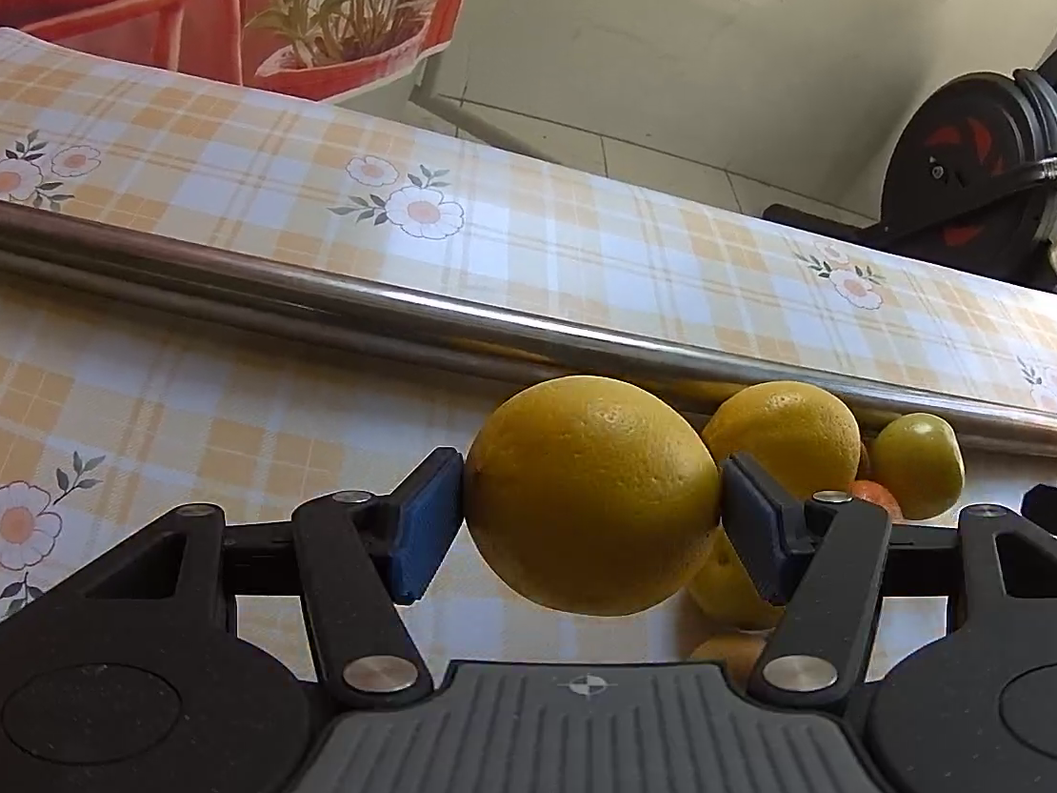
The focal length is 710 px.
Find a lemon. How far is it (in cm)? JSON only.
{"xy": [589, 487], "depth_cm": 12.3}
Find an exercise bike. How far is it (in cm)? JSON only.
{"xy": [991, 182], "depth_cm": 109.2}
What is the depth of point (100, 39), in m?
0.49
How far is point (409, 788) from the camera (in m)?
0.04
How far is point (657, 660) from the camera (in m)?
0.21
